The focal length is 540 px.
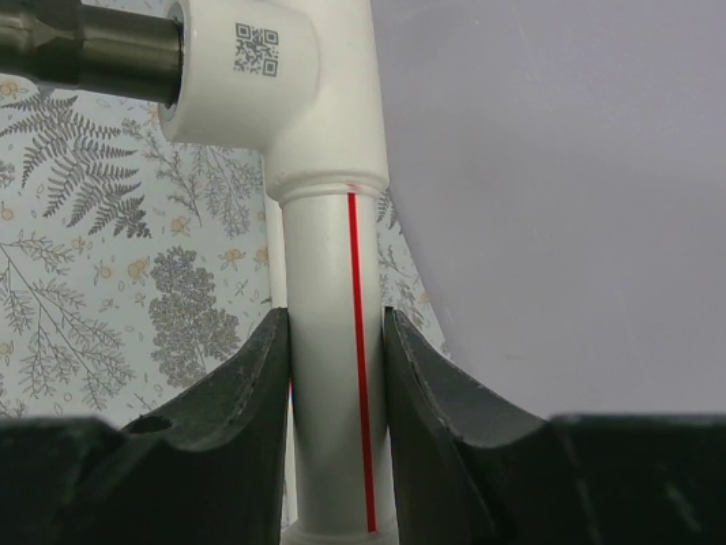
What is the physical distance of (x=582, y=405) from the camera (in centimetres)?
62.2

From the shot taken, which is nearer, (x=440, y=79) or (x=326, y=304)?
(x=326, y=304)

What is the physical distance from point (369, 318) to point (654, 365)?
508mm

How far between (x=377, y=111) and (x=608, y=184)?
425 millimetres

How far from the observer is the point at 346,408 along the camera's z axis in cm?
12.9

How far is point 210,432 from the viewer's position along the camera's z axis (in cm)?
7.0

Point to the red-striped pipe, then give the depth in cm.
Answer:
[327, 258], 13.0 cm

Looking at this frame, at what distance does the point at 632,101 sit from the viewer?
0.46 metres

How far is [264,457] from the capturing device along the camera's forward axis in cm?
8.5

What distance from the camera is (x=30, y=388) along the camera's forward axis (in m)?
0.41

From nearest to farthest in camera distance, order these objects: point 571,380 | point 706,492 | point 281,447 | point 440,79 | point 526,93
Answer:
1. point 706,492
2. point 281,447
3. point 526,93
4. point 440,79
5. point 571,380

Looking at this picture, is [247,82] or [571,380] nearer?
[247,82]

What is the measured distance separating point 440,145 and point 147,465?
0.60m

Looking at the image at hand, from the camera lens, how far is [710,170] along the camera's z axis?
0.44 m

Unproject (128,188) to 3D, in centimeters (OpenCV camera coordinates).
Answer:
(-21.5, -7.7, 48.0)

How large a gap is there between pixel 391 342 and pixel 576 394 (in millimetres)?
568

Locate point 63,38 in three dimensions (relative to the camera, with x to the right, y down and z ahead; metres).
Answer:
(-0.062, -0.048, 0.105)

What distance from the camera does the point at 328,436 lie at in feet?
0.42
